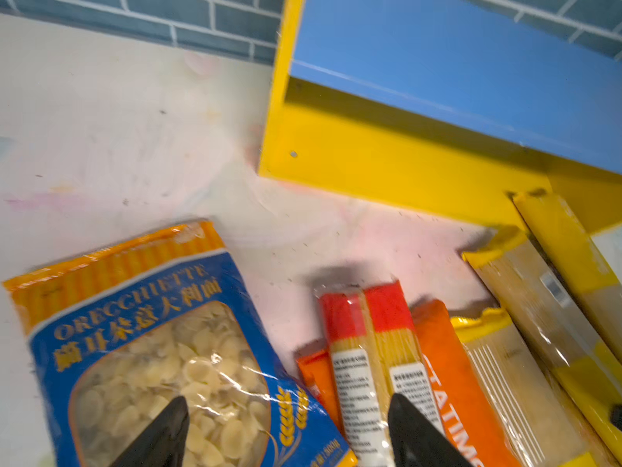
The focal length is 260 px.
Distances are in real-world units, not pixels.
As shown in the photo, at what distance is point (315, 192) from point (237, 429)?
0.874ft

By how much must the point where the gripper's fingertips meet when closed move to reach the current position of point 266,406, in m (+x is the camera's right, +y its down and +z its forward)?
(-0.027, 0.075, 0.114)

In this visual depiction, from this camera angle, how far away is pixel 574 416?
308mm

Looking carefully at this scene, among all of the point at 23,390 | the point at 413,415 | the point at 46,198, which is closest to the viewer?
the point at 413,415

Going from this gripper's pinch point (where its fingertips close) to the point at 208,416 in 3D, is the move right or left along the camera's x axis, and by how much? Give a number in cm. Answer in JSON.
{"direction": "left", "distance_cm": 6.8}

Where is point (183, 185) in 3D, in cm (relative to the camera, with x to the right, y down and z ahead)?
(-15.7, -5.3, 30.9)

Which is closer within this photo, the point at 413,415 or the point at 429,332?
the point at 413,415

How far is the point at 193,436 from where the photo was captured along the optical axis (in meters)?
0.174

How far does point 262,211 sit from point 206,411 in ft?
0.680

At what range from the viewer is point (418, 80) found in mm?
273

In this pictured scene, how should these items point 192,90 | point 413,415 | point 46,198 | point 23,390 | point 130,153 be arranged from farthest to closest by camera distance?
point 192,90 > point 130,153 > point 46,198 > point 23,390 > point 413,415

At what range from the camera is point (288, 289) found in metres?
0.294

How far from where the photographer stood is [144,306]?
7.88 inches

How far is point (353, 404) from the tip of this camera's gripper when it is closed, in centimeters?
16.0

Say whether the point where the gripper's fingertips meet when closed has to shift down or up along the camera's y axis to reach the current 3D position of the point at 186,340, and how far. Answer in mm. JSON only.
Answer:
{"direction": "down", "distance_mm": 23}

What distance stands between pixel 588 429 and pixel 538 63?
0.396 metres

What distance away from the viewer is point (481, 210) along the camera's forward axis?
429 mm

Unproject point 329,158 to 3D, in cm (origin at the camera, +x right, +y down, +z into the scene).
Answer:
(2.3, -9.6, 38.2)

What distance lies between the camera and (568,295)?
35.9 centimetres

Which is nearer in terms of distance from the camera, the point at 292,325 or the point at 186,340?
the point at 186,340

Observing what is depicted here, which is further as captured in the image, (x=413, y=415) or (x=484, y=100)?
(x=484, y=100)

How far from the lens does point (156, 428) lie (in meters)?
0.069

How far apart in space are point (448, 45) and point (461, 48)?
0.055 feet

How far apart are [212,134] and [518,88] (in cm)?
36.1

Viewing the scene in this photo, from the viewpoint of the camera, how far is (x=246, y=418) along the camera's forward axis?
193 millimetres

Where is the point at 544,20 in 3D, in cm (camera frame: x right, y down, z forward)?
(36.9, -31.6, 49.0)

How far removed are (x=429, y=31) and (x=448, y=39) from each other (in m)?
0.024
